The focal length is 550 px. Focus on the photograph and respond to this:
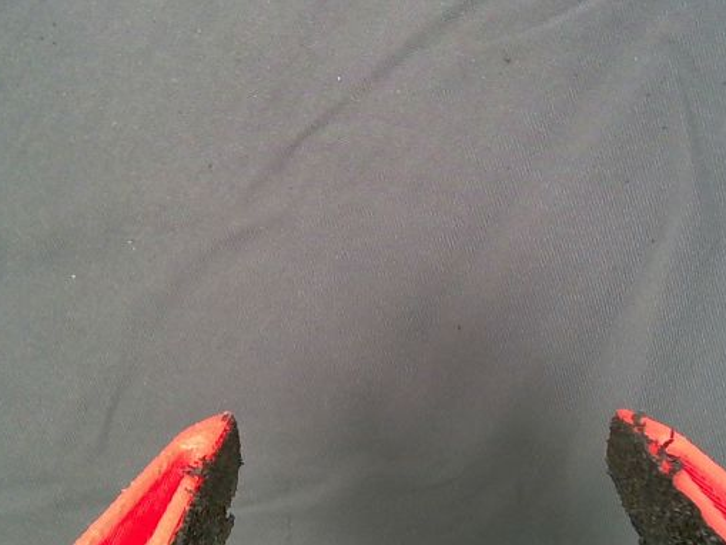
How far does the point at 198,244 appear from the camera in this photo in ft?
0.633

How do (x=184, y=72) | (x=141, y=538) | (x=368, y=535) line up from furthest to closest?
1. (x=368, y=535)
2. (x=184, y=72)
3. (x=141, y=538)

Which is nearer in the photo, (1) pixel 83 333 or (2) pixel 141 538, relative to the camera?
(2) pixel 141 538

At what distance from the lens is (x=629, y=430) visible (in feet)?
0.284

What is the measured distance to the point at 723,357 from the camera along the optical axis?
201mm

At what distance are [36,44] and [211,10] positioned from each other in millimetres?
58

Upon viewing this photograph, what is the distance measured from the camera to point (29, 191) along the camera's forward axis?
18.9 cm

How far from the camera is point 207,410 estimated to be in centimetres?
20.0

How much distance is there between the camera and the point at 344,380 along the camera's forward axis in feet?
0.656

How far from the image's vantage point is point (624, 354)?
0.658 feet

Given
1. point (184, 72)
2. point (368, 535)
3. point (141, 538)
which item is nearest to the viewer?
point (141, 538)

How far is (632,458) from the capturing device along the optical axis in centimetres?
8.6

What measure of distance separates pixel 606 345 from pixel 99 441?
0.191 metres

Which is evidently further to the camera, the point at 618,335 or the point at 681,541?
the point at 618,335

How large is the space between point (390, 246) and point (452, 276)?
25mm

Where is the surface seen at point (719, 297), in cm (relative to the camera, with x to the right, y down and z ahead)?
(13.2, 0.9, 19.9)

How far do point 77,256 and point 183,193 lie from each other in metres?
0.043

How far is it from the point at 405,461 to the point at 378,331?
51 mm

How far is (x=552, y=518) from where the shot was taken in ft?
0.678

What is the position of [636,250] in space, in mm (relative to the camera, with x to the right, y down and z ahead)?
(99, -8, 196)

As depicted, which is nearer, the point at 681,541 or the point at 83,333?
the point at 681,541

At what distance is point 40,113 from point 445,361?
6.38 inches

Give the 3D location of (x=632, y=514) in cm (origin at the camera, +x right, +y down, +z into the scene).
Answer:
(4.5, 4.0, 8.7)
